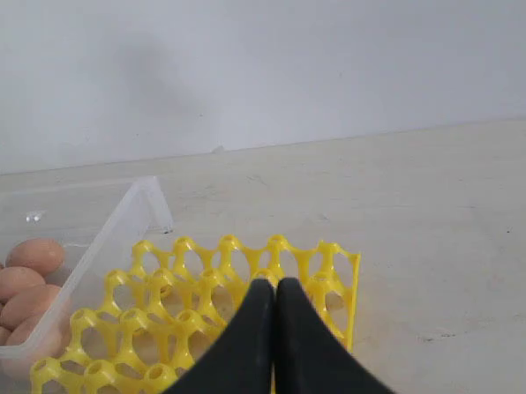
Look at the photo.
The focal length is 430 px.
Question: Estimate how much forward motion is left before the fingertips come level with the yellow tray at <188, 292>.
A) 243mm B) 142mm
Answer: A

Question: Left or right of the gripper: the yellow tray at <188, 292>?
A) left B) right
Answer: A

